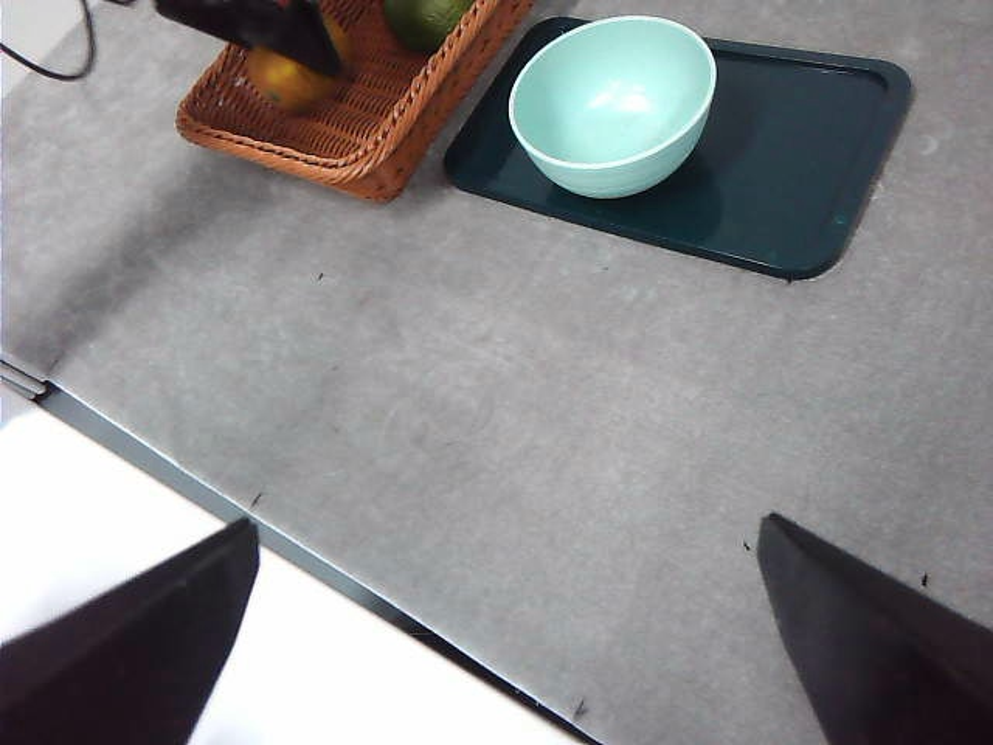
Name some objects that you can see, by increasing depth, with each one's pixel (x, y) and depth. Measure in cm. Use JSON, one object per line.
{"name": "dark green tray", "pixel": [781, 173], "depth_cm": 41.7}
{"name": "mint green bowl", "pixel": [610, 107], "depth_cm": 46.1}
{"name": "orange fruit", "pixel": [287, 84], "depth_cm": 50.2}
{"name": "brown wicker basket", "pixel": [366, 140], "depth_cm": 50.9}

